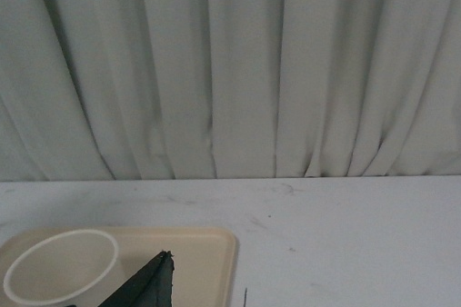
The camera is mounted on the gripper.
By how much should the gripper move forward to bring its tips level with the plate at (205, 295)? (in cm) 21.8
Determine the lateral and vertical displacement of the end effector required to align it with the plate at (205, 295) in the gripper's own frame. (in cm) left by 9.3, down by 26.8
